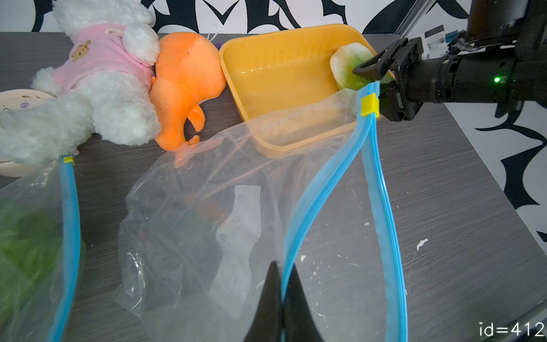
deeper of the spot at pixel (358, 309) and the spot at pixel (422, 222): spot at pixel (422, 222)
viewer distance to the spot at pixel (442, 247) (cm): 36.1
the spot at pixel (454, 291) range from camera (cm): 33.2
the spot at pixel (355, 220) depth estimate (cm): 35.4
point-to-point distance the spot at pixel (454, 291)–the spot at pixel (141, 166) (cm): 57.1
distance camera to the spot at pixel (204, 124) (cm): 35.5
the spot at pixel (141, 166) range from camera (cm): 31.6
